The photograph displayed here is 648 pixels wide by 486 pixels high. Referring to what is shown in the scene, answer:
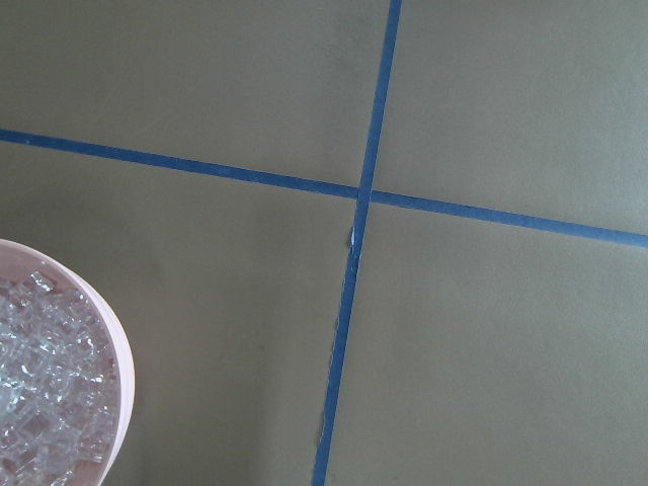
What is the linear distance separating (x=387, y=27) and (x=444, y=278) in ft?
0.754

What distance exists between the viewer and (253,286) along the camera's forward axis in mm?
387

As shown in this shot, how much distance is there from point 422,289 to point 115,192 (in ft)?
0.888

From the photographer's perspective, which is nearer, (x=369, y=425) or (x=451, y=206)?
(x=369, y=425)

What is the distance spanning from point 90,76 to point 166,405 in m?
0.288

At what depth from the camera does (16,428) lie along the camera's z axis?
32.5 centimetres

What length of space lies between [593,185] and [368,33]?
9.42 inches

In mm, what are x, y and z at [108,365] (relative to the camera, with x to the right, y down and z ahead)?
(-156, 90, 339)

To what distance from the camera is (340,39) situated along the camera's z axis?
0.417 m

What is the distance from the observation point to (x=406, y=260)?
0.393 metres

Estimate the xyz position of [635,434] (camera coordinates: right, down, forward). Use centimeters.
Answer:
(25.4, 15.8, 38.0)

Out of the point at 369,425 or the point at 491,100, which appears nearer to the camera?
the point at 369,425

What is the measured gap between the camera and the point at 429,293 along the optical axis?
0.390m

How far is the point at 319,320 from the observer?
1.263 ft

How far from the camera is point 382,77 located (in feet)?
1.357

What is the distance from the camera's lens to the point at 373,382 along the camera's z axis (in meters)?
0.380

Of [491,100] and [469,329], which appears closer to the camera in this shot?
[469,329]

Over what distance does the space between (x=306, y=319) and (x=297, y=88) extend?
7.89 inches

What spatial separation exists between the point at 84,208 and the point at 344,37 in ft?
0.884

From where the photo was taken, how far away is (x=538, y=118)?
412mm

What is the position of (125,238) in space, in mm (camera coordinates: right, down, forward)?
(-166, -2, 390)
